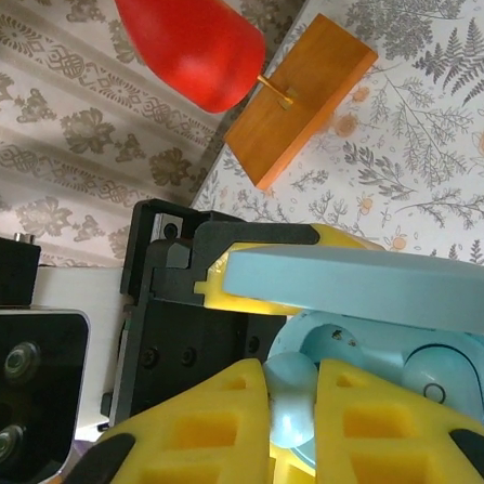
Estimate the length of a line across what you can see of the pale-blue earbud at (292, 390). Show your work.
Physical span ~ 1.8 cm
Opposite edges: (289, 352), (298, 445)
Span in the image = sqrt((298 - 289)**2 + (445 - 352)**2) = 93 px
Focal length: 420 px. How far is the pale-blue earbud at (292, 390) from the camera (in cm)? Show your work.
Distance = focal length * physical span / span in the image = 420 * 1.8 / 93 = 8.1 cm
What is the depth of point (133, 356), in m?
0.131
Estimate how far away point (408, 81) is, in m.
0.449
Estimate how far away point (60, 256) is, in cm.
64.3
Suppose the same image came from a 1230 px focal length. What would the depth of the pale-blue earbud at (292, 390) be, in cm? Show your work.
Distance = focal length * physical span / span in the image = 1230 * 1.8 / 93 = 23.8 cm
